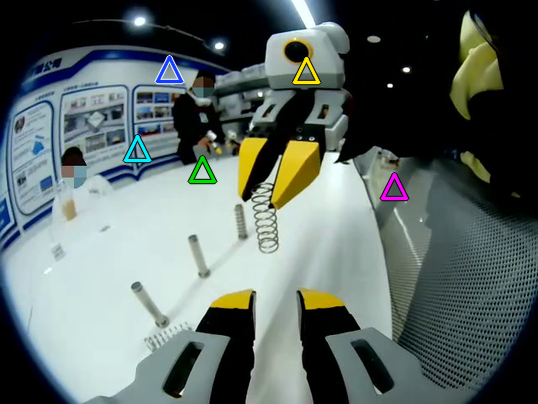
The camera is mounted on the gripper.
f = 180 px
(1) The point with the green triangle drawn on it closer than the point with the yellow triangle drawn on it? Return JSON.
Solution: {"value": false}
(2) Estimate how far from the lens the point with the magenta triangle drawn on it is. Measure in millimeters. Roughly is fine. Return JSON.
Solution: {"value_mm": 323}
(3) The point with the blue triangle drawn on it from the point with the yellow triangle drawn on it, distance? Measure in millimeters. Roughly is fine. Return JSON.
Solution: {"value_mm": 2852}
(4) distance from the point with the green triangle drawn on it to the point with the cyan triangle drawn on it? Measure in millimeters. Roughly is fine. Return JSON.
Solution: {"value_mm": 1551}
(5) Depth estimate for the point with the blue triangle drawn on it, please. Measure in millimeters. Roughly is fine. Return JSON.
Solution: {"value_mm": 1671}
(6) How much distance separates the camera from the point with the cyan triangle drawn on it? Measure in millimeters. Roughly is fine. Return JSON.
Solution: {"value_mm": 1665}
